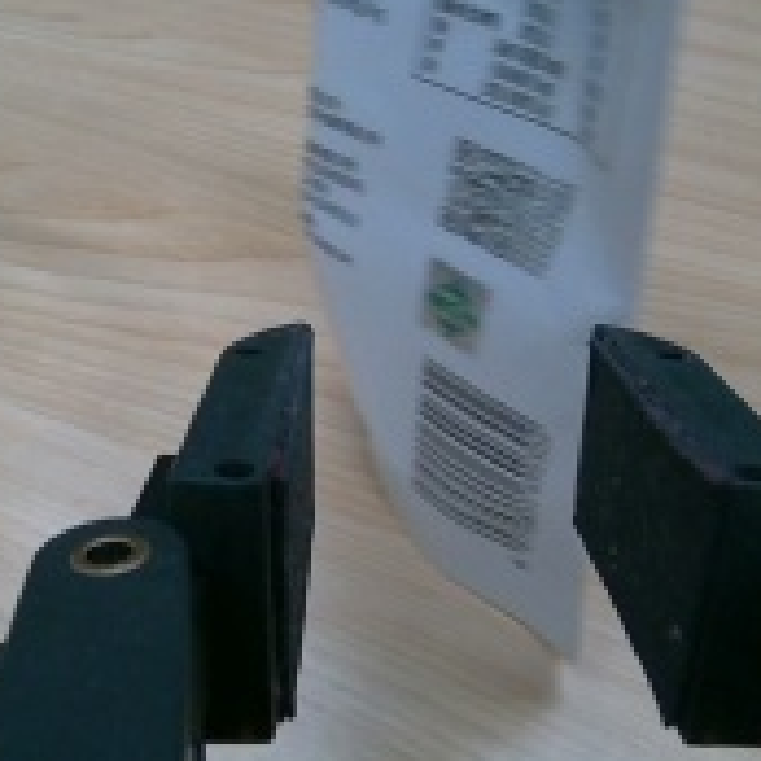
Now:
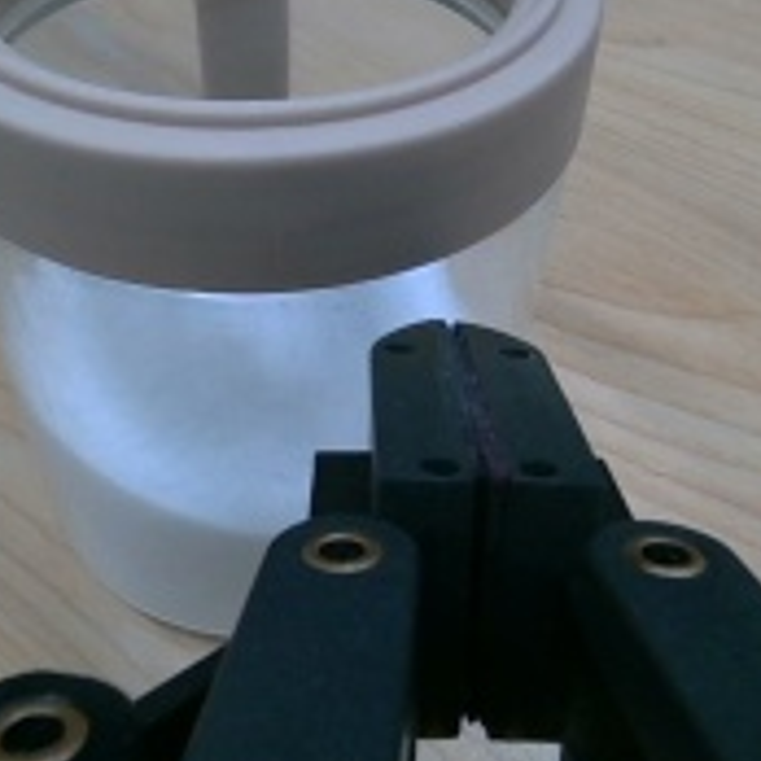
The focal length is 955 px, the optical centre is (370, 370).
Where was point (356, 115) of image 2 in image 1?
out of view
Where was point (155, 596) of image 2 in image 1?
out of view
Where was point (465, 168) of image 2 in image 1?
out of view
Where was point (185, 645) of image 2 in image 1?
out of view
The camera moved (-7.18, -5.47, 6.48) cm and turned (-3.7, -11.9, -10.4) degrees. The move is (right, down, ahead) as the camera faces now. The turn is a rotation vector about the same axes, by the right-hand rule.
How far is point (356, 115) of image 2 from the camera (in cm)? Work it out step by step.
Same point in image 1: out of view, so can't triangulate
Depth by eye ≈ 8.4 cm
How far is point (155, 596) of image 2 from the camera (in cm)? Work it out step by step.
Same point in image 1: out of view, so can't triangulate
Depth by eye ≈ 14.4 cm
